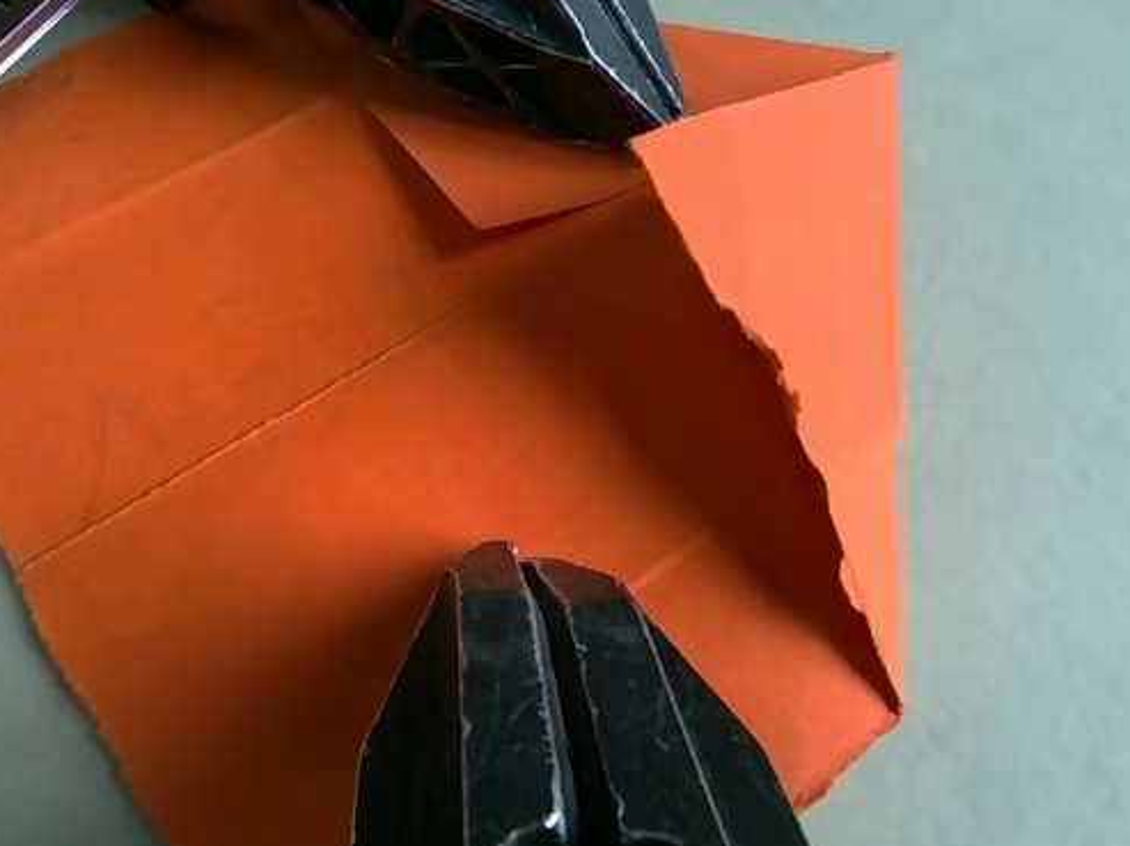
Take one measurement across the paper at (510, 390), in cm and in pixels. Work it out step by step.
Physical size ~ 12.6 cm
Endpoints: (0, 544), (898, 275)
Size in the image = sqrt((898 - 0)**2 + (544 - 275)**2) = 937 px
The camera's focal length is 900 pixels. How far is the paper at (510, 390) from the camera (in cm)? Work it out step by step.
Distance = focal length * physical size / size in the image = 900 * 12.6 / 937 = 12.1 cm
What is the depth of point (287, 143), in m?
0.135
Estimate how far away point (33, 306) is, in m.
0.122
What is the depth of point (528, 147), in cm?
13.4
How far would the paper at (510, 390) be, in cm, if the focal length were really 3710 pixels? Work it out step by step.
Distance = focal length * physical size / size in the image = 3710 * 12.6 / 937 = 49.9 cm
